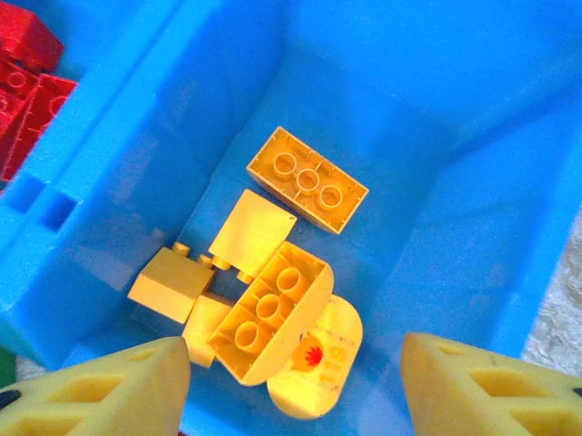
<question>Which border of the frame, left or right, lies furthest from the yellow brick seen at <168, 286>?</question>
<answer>right</answer>
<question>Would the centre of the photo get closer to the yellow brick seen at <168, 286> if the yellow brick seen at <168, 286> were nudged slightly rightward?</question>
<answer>yes</answer>
